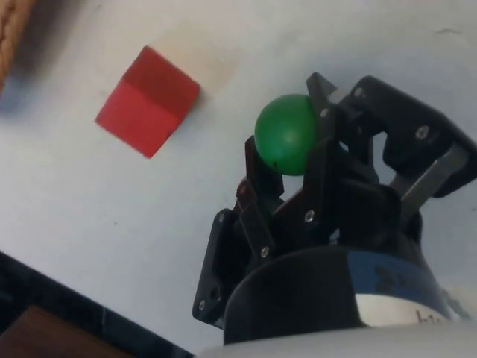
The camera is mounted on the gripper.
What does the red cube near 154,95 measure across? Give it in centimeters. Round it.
5cm
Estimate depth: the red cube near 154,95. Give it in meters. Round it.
0.31m
